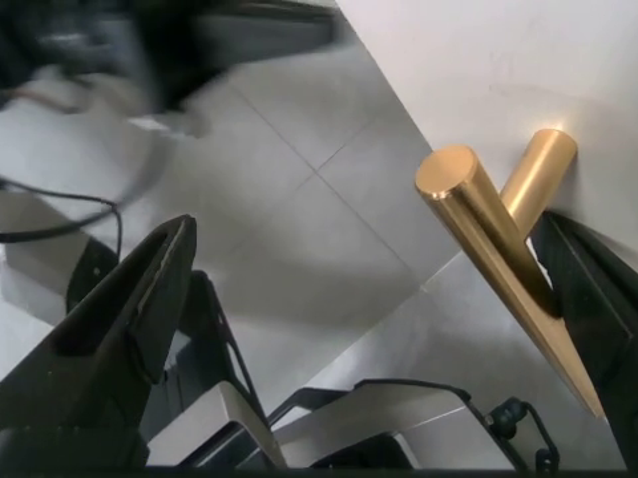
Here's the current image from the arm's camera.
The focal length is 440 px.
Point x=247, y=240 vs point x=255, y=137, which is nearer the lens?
It's point x=255, y=137.
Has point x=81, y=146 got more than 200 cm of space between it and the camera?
Nope.
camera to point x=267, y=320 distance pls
About 89.1 cm from the camera.
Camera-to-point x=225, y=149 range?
Roughly 64.8 cm from the viewpoint.
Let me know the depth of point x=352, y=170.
Maybe 72.1 cm.
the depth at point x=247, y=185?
Depth: 69.1 cm.
